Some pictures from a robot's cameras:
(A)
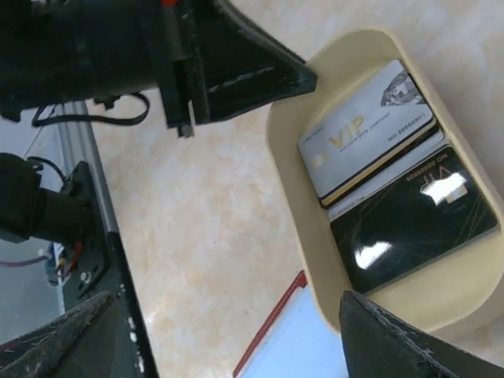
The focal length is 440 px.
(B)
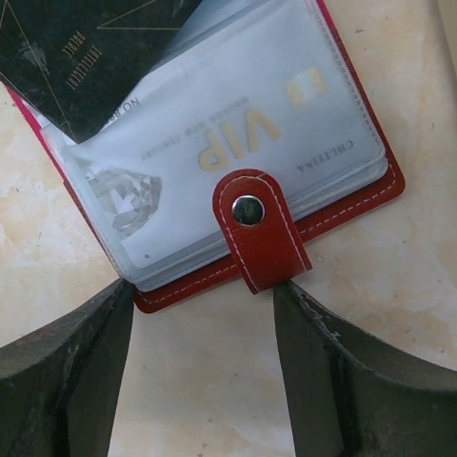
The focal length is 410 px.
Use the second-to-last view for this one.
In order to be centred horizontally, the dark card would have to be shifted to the left.
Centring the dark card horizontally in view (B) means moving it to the right.
